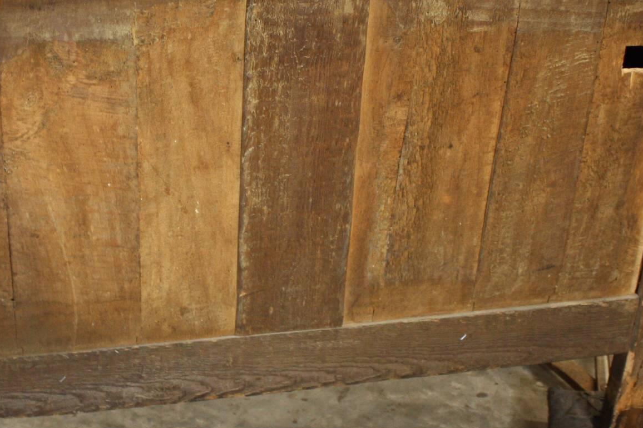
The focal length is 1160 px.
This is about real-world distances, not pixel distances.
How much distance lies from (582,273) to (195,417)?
75 cm

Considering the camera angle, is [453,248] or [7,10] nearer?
[7,10]

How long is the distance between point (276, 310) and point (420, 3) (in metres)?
0.54

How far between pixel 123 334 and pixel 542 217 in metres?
0.69

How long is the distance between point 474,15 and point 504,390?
2.88ft

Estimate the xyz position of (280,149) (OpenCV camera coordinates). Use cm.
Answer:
(-6, -10, 172)

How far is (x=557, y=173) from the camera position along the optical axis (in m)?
1.86

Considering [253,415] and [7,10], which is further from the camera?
[253,415]

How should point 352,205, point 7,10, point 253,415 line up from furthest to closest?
1. point 253,415
2. point 352,205
3. point 7,10

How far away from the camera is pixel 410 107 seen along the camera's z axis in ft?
5.73

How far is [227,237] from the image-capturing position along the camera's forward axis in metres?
1.77

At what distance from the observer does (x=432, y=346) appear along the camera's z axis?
6.40ft

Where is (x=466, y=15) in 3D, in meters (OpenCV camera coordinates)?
(0.21, -0.29, 1.70)

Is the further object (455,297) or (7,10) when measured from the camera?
(455,297)

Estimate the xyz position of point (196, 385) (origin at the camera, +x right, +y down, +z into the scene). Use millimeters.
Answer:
(-202, 276, 1871)

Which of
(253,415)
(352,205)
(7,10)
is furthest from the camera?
(253,415)

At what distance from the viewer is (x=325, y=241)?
1815mm

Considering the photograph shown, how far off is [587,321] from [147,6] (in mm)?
930

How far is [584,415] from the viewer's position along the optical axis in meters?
2.15

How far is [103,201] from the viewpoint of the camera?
1690 mm

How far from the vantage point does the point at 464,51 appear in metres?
1.72

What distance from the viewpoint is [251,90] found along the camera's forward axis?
167 centimetres

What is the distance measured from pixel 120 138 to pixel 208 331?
37cm
